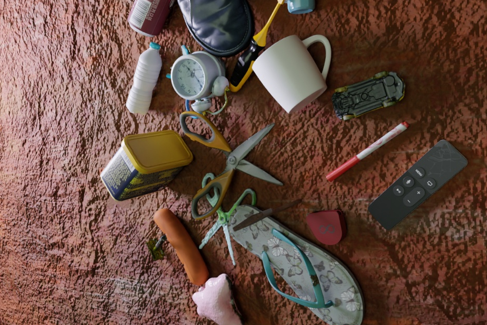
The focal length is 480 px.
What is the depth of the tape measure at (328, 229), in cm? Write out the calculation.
Edges: (307, 224), (346, 224)
True size ≈ 5.9 cm
Apparent size = 346 - 307 = 39 px
Depth = focal length × true size / apparent size = 480 × 5.9 / 39 = 72.6 cm
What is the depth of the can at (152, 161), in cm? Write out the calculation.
Edges: (105, 186), (181, 137)
True size ≈ 16.5 cm
Apparent size = √((181 - 105)² + (186 - 137)²) = 90 px
Depth = focal length × true size / apparent size = 480 × 16.5 / 90 = 88.0 cm
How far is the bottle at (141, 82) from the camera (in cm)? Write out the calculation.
Edges: (155, 42), (134, 113)
True size ≈ 13.9 cm
Apparent size = √((155 - 134)² + (113 - 42)²) = 74 px
Depth = focal length × true size / apparent size = 480 × 13.9 / 74 = 90.2 cm
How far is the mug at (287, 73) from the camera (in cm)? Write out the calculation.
Edges: (267, 91), (330, 43)
True size ≈ 11.5 cm
Apparent size = √((330 - 267)² + (91 - 43)²) = 79 px
Depth = focal length × true size / apparent size = 480 × 11.5 / 79 = 69.9 cm
